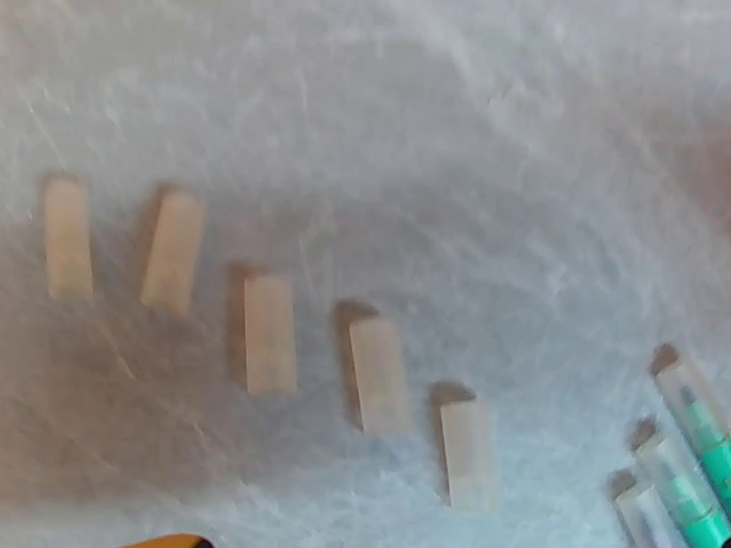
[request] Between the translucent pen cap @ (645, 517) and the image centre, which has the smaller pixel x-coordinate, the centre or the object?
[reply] the centre
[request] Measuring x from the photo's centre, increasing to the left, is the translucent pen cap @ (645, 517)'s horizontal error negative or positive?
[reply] negative
